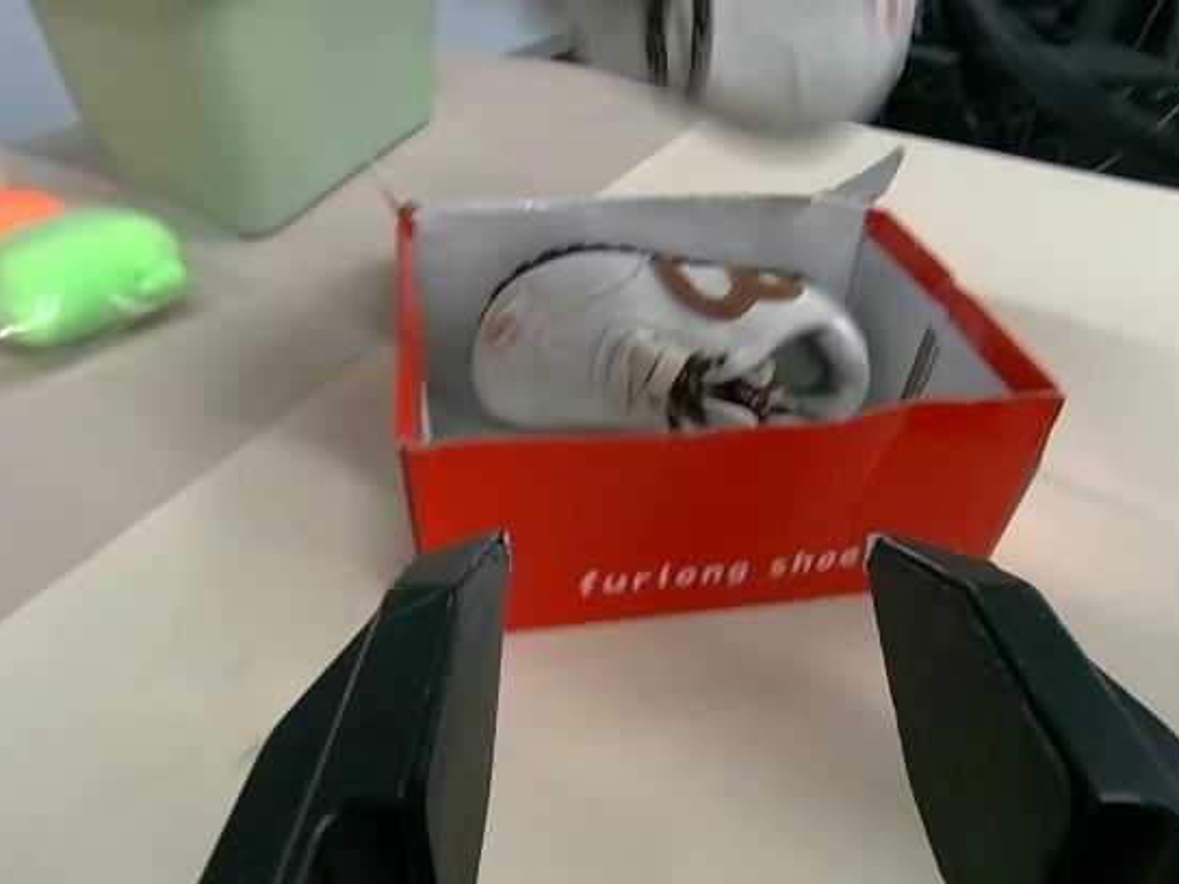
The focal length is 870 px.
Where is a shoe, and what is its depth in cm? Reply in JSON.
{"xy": [603, 336], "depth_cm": 31.1}
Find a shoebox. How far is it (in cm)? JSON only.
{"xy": [757, 536], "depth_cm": 25.7}
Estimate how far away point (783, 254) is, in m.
0.371
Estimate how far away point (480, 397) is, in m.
0.334
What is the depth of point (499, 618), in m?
0.098
